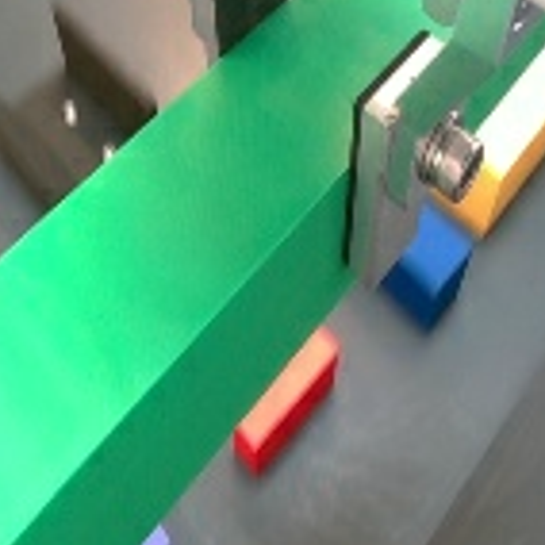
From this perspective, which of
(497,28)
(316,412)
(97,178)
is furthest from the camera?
(316,412)

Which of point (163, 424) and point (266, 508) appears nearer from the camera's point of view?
point (163, 424)

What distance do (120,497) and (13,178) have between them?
394 mm

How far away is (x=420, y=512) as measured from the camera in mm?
334

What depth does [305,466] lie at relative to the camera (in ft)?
1.139

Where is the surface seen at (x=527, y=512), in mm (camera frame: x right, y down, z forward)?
(126, 89, 289)

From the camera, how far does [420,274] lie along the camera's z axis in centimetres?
36.4

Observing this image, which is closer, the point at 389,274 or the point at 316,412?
the point at 316,412

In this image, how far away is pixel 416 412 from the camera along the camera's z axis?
14.26 inches

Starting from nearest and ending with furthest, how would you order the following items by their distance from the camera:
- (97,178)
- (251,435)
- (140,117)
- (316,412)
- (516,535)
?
(97,178) < (516,535) < (251,435) < (316,412) < (140,117)

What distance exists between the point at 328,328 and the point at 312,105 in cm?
26.9

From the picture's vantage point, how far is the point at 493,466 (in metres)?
0.326

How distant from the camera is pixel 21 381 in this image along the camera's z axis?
99 mm

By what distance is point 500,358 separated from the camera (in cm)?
37.8

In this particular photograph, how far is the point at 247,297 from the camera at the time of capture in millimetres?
110

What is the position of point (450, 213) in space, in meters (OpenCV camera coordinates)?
(0.128, -0.032, 0.429)

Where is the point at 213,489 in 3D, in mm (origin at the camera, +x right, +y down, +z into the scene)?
(-34, 94, 341)

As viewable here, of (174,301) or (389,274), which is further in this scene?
(389,274)

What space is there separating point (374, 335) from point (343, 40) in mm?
264

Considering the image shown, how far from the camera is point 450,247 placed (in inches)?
14.66

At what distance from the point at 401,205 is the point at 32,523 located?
77 millimetres

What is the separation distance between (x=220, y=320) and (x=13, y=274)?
0.039 metres

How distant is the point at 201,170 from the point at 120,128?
0.364 meters
